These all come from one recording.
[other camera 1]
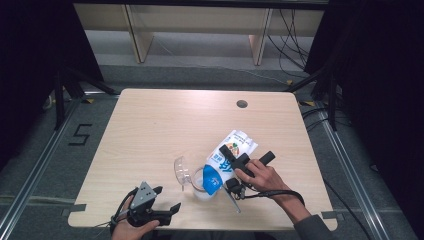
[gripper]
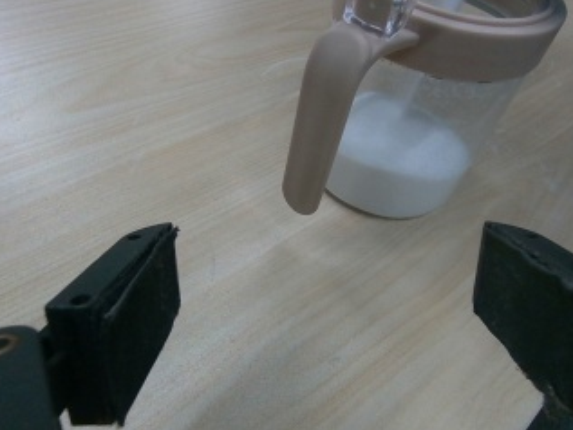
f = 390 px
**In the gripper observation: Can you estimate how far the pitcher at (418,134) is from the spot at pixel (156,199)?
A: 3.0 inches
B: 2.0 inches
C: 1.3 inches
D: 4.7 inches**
D: 4.7 inches

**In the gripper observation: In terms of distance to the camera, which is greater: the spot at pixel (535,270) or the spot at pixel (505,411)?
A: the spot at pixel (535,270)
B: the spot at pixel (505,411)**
B: the spot at pixel (505,411)

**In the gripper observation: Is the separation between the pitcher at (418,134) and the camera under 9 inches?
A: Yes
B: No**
A: Yes

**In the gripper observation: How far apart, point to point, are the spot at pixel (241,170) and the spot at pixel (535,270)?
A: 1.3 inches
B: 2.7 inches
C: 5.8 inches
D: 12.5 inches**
C: 5.8 inches

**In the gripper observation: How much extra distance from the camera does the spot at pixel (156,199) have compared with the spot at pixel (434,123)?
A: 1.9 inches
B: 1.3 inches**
B: 1.3 inches

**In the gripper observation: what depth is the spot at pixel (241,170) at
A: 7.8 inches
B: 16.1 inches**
A: 7.8 inches

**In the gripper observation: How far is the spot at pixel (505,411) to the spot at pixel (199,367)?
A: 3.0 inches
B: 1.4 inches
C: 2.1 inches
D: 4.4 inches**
D: 4.4 inches

